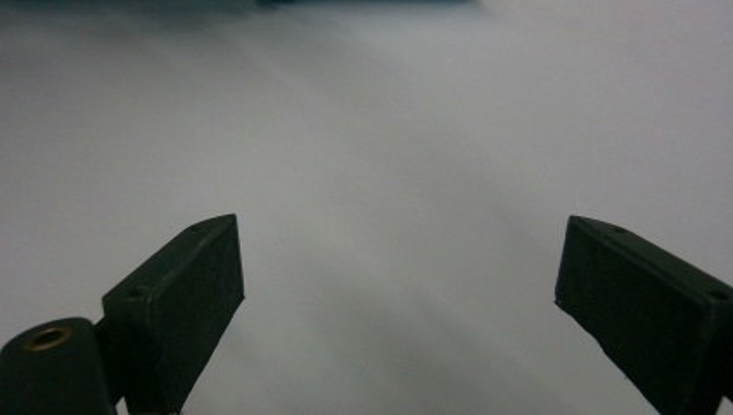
Operator: Would you say the spot at pixel (293, 310) lies more than 50 mm from where the camera is?
Robot: Yes
Operator: Looking at this photo, what's the depth of the spot at pixel (538, 196)? A rough figure will do.
Robot: 167 mm
Operator: From the camera's point of view, is the spot at pixel (196, 298) or the spot at pixel (21, 258) farther away?
Robot: The spot at pixel (21, 258)
Operator: I'm wondering how far the spot at pixel (230, 185) is from the spot at pixel (538, 196). A rough figure will do.
Robot: 133 mm
Operator: What's the range from the camera to the spot at pixel (230, 185)? A rough figure will do.
Robot: 153 mm
Operator: Estimate depth: the spot at pixel (514, 80). A rough figure will do.
Robot: 211 mm
